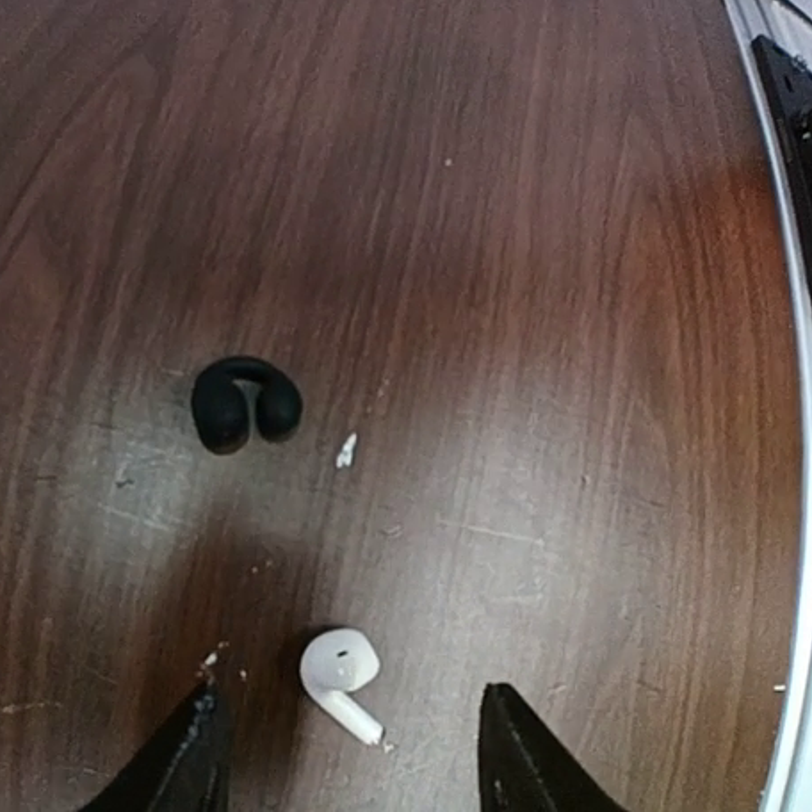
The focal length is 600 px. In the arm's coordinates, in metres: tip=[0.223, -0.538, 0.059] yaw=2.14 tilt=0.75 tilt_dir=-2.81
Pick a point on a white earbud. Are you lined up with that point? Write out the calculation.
White earbud: pixel (339, 661)
Spot straight below the gripper: (321, 681)
Offset right in the picture ≈ 0.005 m
Offset up in the picture ≈ 0.005 m
Picture right, in the arm's axes = (cos(yaw), sin(yaw)) = (cos(2.14), sin(2.14)) = (-0.539, 0.842)
Picture up, in the arm's axes = (-sin(yaw), cos(yaw)) = (-0.842, -0.539)
Move = offset right × picture right + offset up × picture up = 0.005 × (-0.539, 0.842) + 0.005 × (-0.842, -0.539) = (-0.007, 0.002) m
New position = tip + move = (0.223, -0.538) + (-0.007, 0.002) = (0.216, -0.536) m
Distance to move = √((-0.007)² + 0.002²) = 0.007 m
Lined up (within 0.02 m)? 0.007 < 0.02, so yes
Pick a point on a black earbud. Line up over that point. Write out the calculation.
Black earbud: pixel (219, 412)
Spot straight below the gripper: (321, 681)
Offset right in the picture ≈ -0.024 m
Offset up in the picture ≈ 0.062 m
Picture right, in the arm's axes = (cos(yaw), sin(yaw)) = (cos(2.14), sin(2.14)) = (-0.539, 0.842)
Picture up, in the arm's axes = (-sin(yaw), cos(yaw)) = (-0.842, -0.539)
Move = offset right × picture right + offset up × picture up = -0.024 × (-0.539, 0.842) + 0.062 × (-0.842, -0.539) = (-0.039, -0.054) m
New position = tip + move = (0.223, -0.538) + (-0.039, -0.054) = (0.184, -0.592) m
Distance to move = √((-0.039)² + (-0.054)²) = 0.067 m
Lined up before the move (within 0.02 m)? 0.067 ≥ 0.02, so no
